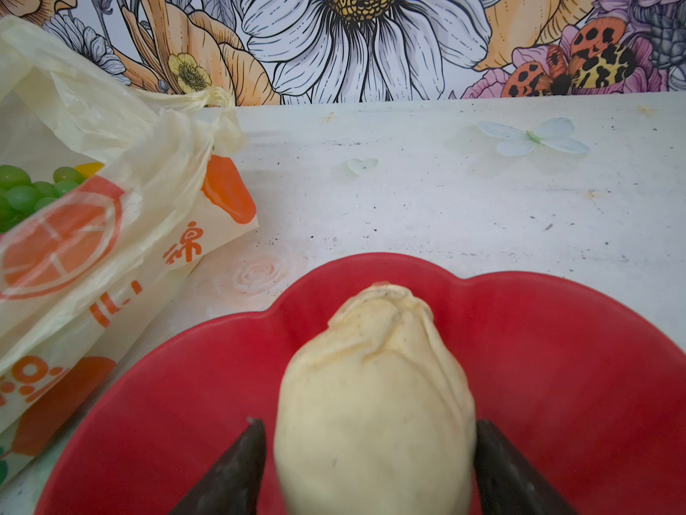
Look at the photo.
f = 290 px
Q: When laying out callouts, which side of the green round fruit located at (65, 174), right or left, is nearer the gripper?
A: right
Q: Between the green round fruit located at (65, 174) and the image centre, which has the smaller pixel x-coordinate, the object or the centre?
A: the object
Q: To put the red flower-shaped plate located at (608, 408) dead centre, is aiming the camera a bit more to the right the correct fix?
A: yes
